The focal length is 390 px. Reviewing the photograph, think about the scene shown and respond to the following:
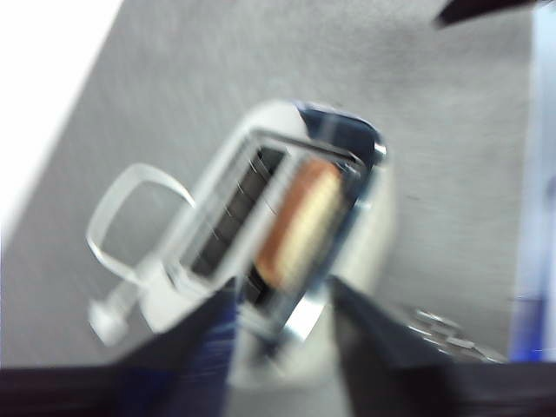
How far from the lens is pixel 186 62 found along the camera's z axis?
0.71m

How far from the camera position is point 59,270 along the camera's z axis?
24.33 inches

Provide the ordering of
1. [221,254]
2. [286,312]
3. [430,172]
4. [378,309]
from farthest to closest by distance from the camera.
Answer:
1. [430,172]
2. [221,254]
3. [286,312]
4. [378,309]

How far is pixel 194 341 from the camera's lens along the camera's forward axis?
87 mm

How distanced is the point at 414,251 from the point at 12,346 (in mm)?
589

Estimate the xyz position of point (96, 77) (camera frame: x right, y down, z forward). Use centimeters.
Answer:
(-36.6, -25.7, 77.4)

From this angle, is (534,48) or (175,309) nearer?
(175,309)

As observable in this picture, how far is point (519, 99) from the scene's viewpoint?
50.2 cm

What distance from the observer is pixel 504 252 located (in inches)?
17.32

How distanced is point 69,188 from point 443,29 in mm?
649

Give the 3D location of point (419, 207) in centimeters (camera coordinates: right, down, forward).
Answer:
(16.6, -0.2, 48.8)

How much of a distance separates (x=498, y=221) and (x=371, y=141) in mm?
219

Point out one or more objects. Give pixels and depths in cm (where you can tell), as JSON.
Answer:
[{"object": "bread", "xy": [300, 221], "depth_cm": 32.6}, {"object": "toaster", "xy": [209, 287]}]

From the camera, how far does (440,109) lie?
0.53m

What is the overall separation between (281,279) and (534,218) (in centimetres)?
31.6

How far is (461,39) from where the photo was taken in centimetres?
56.0

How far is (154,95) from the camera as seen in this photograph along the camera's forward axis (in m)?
0.70
